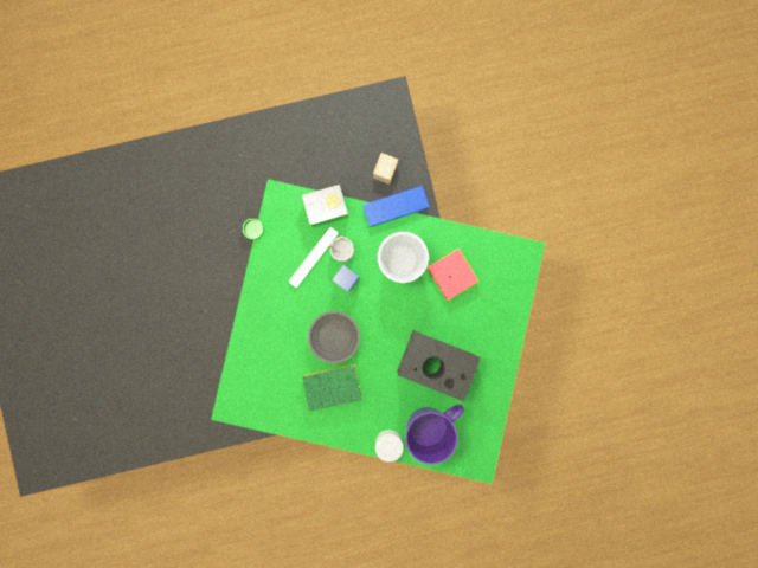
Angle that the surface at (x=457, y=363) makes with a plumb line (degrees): 90
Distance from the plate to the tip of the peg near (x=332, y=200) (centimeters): 1.0
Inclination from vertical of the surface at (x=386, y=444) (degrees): 89
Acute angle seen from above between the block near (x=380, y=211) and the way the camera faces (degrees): 69
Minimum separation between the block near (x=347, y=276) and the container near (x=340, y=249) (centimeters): 0.9
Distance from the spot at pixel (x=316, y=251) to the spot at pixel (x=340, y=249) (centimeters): 4.1
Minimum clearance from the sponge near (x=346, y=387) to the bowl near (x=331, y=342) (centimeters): 1.0
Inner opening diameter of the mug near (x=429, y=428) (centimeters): 7.6
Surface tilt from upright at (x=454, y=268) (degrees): 90
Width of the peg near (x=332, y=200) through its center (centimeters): 2.5
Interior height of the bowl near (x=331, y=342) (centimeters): 2.0
